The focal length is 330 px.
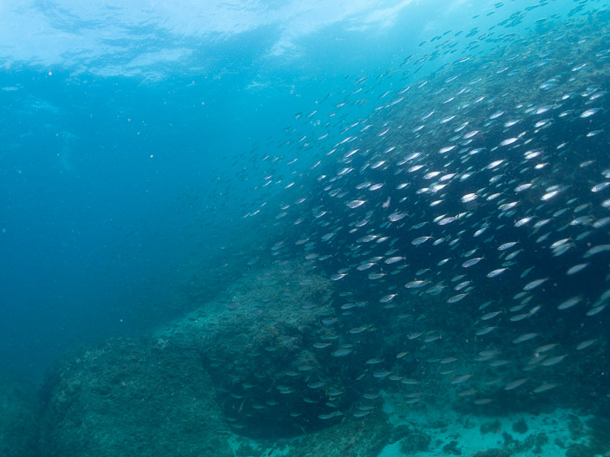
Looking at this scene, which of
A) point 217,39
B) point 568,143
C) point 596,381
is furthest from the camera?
point 217,39

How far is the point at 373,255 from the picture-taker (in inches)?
506

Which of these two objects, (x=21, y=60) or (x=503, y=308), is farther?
(x=21, y=60)

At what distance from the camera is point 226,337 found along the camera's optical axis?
436 inches

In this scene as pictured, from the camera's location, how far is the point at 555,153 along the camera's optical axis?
9.77 m

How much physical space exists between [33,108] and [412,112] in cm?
3553

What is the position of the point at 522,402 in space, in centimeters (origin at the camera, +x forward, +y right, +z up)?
(727, 492, -393)

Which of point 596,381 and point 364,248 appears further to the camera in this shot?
point 364,248

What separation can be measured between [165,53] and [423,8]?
29845mm

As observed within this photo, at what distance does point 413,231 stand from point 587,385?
20.4 ft

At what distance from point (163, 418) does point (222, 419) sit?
159 cm

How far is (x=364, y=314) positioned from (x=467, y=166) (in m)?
6.42

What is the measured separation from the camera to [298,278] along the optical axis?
13.3 meters

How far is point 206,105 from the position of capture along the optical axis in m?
48.9

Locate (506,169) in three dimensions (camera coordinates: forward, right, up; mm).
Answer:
(10365, 6507, 1903)

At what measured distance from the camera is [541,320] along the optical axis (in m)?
7.96

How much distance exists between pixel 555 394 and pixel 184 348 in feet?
34.9

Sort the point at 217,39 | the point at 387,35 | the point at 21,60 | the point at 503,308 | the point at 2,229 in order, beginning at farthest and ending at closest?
1. the point at 2,229
2. the point at 387,35
3. the point at 217,39
4. the point at 21,60
5. the point at 503,308

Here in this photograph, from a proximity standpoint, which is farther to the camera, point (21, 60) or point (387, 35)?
point (387, 35)

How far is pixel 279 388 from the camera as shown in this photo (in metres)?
8.25

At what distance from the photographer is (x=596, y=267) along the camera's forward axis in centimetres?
807

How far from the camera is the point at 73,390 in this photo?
10.2 metres

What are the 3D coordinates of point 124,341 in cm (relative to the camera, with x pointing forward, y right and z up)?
(1278, -674, -423)
